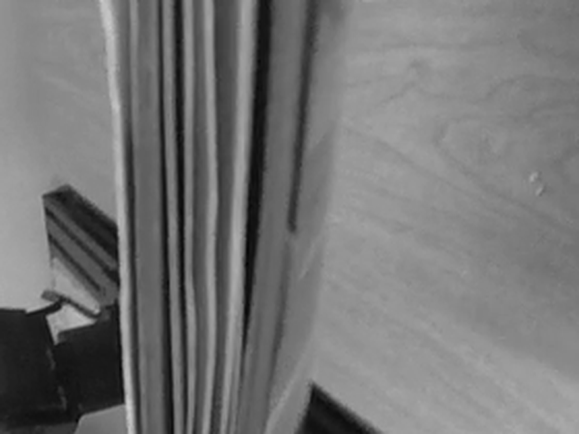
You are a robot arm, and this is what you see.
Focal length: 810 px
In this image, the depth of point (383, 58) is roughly 30 cm.
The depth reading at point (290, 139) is 5 cm.
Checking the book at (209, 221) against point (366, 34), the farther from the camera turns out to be point (366, 34).
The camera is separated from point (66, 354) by 53 cm.
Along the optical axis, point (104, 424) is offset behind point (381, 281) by 44 cm.
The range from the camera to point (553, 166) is 24 cm.
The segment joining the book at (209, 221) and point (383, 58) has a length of 25 cm.
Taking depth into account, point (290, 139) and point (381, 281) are 27 cm apart.
